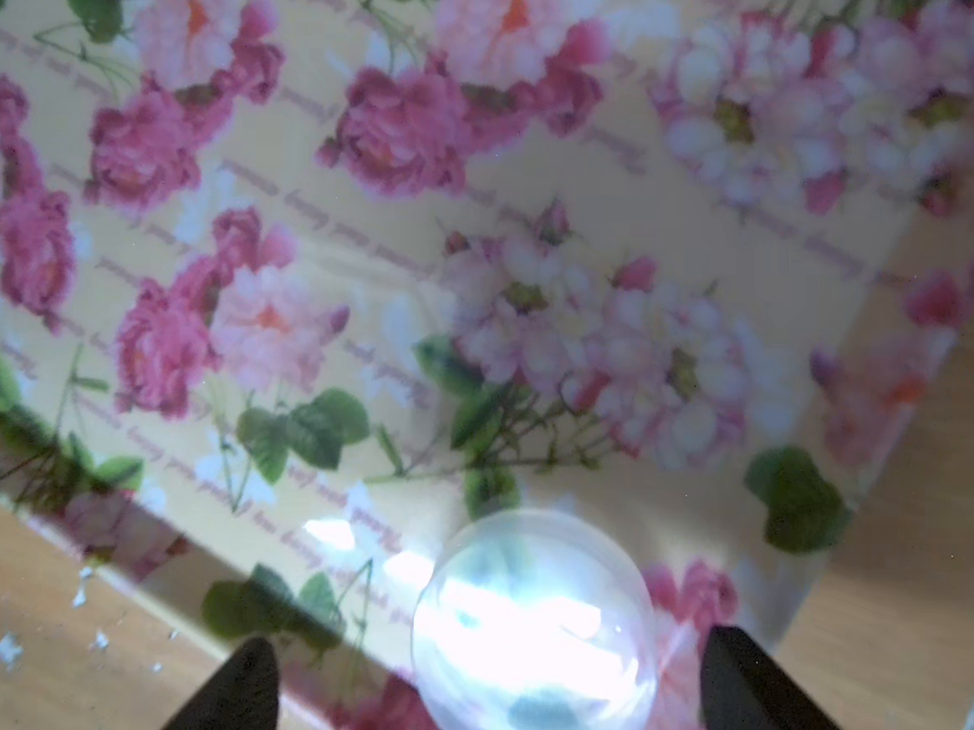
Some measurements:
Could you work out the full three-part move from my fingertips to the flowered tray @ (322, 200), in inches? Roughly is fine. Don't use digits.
two inches left, then two inches up, then three inches forward
